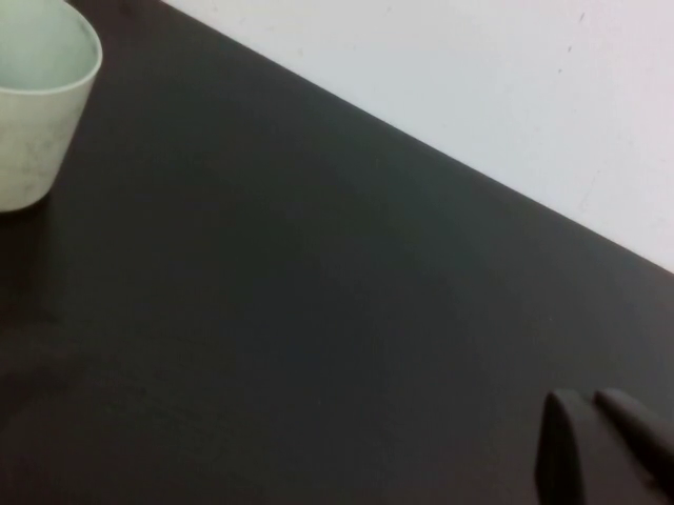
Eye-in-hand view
Give me the depth of the green cup near (x=32, y=95). No need to be exact. Write numbers in words.
Eleven inches
Is it the case that point (x=285, y=205) is closer to the camera than point (x=522, y=238)? Answer yes or no.
Yes
Which is the far one, point (x=269, y=480) or point (x=590, y=376)?
Point (x=590, y=376)
Measure how far the green cup near (x=32, y=95) and point (x=522, y=238) are from each other. No need to be exact. Write numbers in words.
Sixteen inches
Give the depth of point (x=559, y=135) relative to the camera. No need to be exact. Write numbers in words.
Twenty-two inches
What is the depth value of point (x=264, y=80)? No need to be exact. Write numbers in words.
Twenty inches
